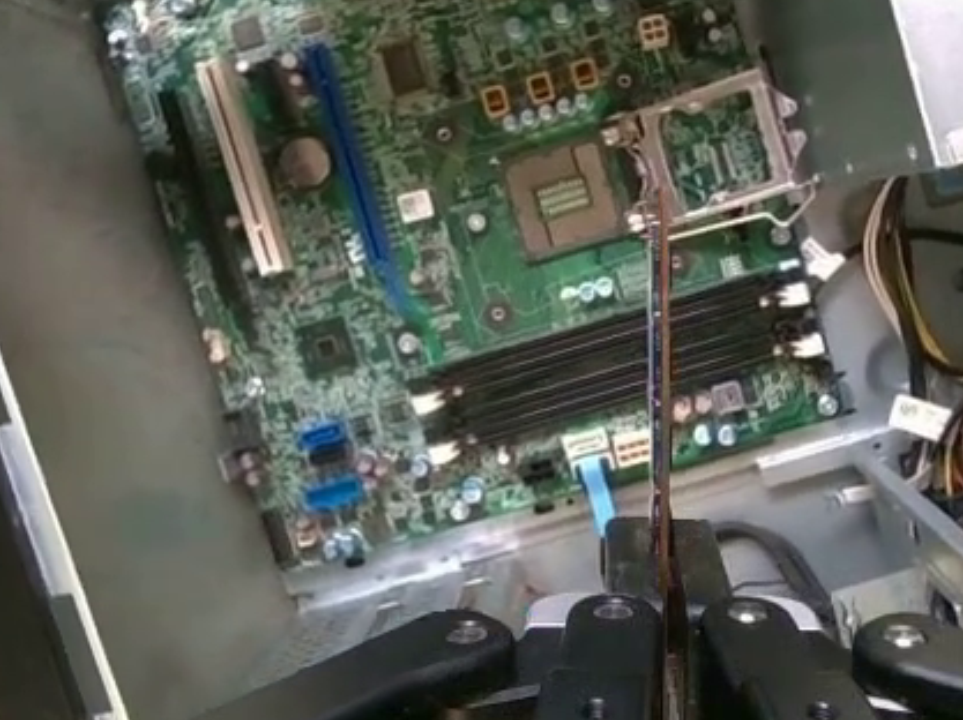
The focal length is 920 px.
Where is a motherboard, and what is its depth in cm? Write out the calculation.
Position in the image: (405, 153)
Edges: (193, 302), (800, 131)
Span in pixels = √((800 - 193)² + (302 - 131)²) = 631 px
True span ≈ 24.9 cm
Distance = focal length × true span / span in pixels = 920 × 24.9 / 631 = 36.3 cm
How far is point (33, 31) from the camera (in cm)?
32.2
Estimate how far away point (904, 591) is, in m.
0.336
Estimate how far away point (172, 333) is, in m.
0.353
